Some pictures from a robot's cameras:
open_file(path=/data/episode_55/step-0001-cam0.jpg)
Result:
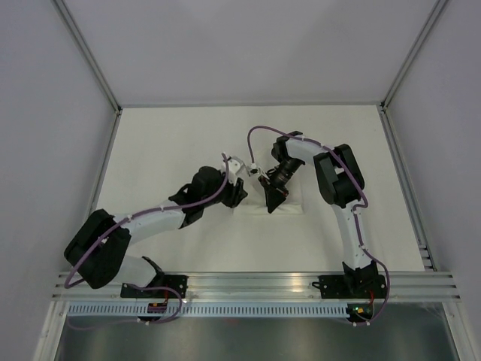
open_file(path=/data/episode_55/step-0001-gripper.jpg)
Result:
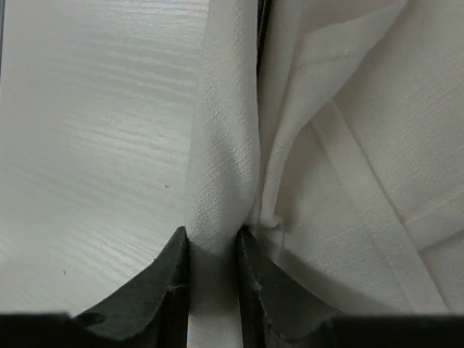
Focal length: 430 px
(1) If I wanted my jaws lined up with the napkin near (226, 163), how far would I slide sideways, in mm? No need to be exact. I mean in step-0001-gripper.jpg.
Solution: 4 millimetres right.
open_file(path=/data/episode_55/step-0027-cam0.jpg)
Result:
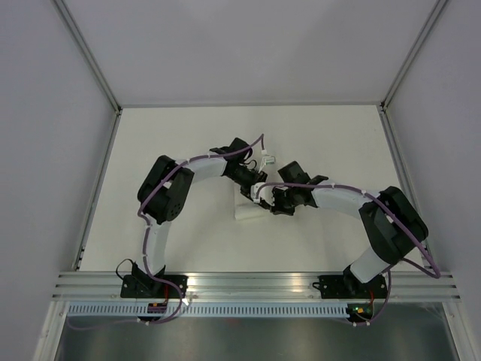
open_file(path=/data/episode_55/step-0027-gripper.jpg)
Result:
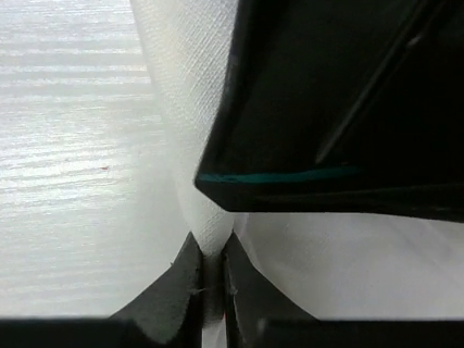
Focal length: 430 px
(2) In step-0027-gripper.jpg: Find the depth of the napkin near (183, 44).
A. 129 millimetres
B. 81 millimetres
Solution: A
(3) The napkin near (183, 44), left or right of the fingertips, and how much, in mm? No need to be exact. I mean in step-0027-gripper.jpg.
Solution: 9 millimetres left.
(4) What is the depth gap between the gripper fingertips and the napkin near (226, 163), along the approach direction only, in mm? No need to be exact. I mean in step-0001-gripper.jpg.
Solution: 7 millimetres.
